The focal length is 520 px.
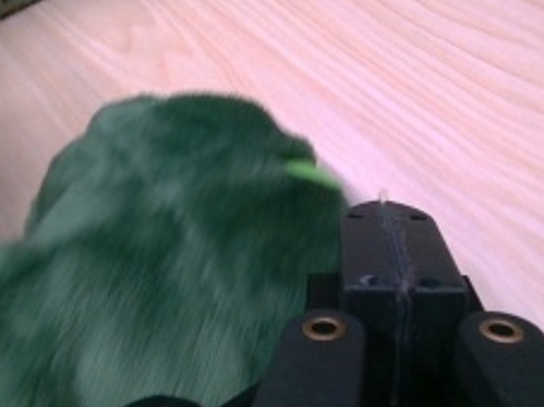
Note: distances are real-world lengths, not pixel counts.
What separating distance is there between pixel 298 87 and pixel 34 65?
0.150 m

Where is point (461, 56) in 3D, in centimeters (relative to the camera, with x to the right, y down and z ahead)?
(9.1, -7.1, 24.2)

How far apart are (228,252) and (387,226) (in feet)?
0.166

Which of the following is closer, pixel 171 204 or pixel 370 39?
pixel 171 204

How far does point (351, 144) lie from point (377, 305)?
0.515 feet

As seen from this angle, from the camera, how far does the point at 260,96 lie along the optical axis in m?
0.250

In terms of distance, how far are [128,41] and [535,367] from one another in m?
0.281

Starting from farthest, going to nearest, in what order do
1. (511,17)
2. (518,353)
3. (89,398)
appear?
(511,17) > (89,398) > (518,353)

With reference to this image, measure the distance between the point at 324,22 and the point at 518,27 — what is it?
98 mm

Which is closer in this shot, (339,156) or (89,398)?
(89,398)

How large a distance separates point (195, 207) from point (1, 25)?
0.843ft

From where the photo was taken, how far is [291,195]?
154 mm

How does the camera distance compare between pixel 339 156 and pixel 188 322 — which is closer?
pixel 188 322

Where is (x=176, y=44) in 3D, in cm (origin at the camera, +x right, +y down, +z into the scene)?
(-5.0, -8.5, 28.5)

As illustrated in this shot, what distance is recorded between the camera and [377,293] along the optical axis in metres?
0.073

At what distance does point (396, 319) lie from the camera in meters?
0.073

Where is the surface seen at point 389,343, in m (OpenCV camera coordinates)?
(0.017, 0.020, 0.073)

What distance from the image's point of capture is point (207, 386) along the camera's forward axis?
0.345 ft

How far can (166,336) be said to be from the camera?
0.362 ft

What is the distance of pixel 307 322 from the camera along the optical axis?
71mm

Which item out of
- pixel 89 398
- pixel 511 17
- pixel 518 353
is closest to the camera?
pixel 518 353

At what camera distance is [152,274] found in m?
0.121

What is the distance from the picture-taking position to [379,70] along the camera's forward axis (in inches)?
9.68
